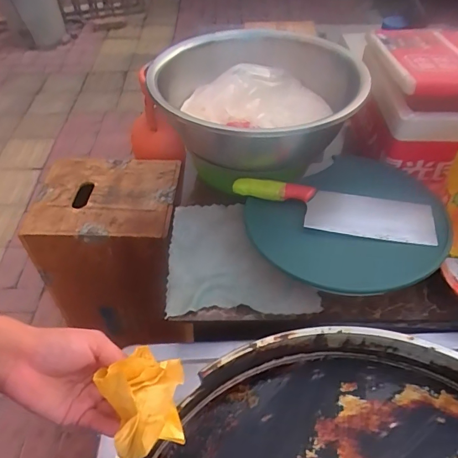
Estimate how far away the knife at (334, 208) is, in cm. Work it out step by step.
Edges: (232, 192), (434, 224)
Real span across the line of sight ≈ 31.0 cm
Apparent span = √((434 - 232)² + (224 - 192)²) = 205 px
Focal length ≈ 420 px
Depth = focal length × real span / apparent span = 420 × 31.0 / 205 = 63.5 cm
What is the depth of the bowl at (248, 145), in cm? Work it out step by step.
Edges: (147, 89), (370, 89)
Real span across the line of sight ≈ 39.8 cm
Apparent span = 370 - 147 = 223 px
Depth = focal length × real span / apparent span = 420 × 39.8 / 223 = 75.0 cm
